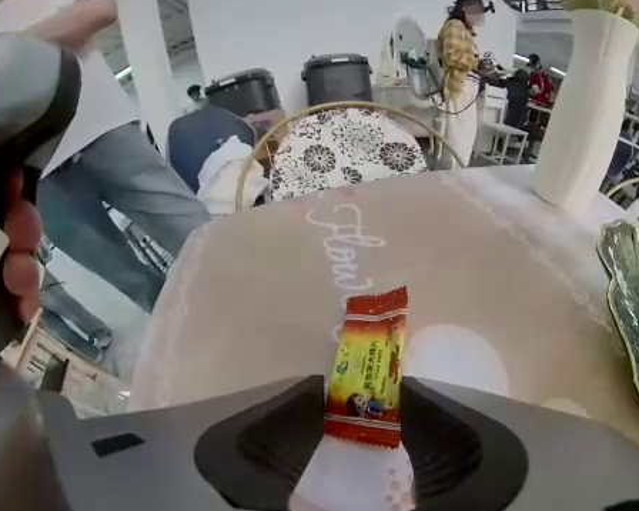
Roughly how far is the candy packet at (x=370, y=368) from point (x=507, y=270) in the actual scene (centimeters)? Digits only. 12.8
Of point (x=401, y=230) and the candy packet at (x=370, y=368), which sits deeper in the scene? point (x=401, y=230)
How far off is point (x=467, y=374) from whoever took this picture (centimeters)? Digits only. 8.7
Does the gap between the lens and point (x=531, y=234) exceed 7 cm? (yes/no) Yes
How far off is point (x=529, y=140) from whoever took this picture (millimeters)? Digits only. 1589
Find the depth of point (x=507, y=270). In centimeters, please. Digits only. 12.6
